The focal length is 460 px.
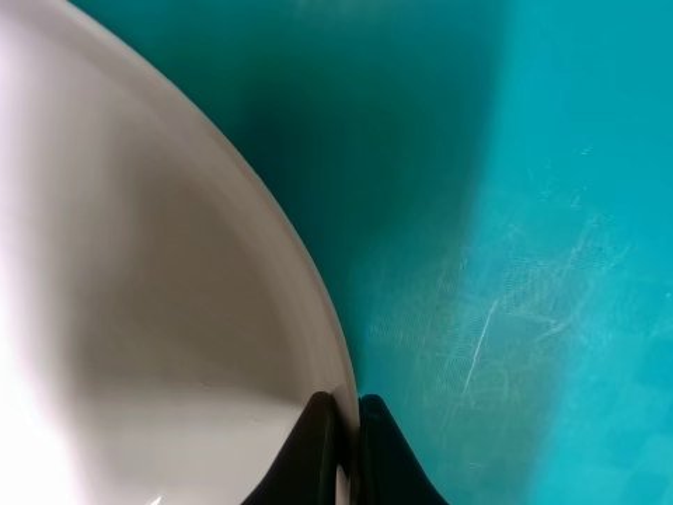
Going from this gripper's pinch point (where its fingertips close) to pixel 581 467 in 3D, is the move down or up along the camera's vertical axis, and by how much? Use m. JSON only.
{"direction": "down", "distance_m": 0.021}

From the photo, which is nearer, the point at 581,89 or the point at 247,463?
the point at 581,89

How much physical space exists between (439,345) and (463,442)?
0.096ft

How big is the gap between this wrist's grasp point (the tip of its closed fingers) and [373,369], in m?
0.013

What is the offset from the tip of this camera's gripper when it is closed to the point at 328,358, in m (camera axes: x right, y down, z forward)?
(-0.003, -0.011, 0.004)

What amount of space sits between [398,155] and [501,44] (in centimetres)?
2.6

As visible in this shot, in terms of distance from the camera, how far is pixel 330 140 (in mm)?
86

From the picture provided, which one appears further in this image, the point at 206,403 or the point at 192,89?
the point at 206,403

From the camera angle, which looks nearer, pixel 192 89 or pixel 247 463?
pixel 192 89

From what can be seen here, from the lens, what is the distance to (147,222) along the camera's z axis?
9.0cm

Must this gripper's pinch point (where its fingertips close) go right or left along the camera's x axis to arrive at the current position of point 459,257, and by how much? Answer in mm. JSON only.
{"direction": "right", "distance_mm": 24}

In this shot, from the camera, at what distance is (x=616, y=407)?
0.351ft

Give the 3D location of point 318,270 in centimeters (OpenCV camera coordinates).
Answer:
(-0.4, 0.4, 9.5)

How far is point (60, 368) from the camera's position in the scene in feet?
0.338

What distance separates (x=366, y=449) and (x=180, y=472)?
0.210 feet

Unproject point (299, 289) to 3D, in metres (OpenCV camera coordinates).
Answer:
(-0.008, 0.008, 0.094)

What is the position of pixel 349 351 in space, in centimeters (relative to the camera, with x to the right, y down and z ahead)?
(0.3, 2.2, 10.2)

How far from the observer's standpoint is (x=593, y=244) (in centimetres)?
9.2

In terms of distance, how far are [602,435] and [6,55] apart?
0.150m

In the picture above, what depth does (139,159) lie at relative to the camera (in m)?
0.086

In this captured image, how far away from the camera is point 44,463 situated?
0.112 meters

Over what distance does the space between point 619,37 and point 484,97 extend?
25mm

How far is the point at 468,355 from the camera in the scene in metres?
0.102

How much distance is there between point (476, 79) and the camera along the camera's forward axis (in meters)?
0.081
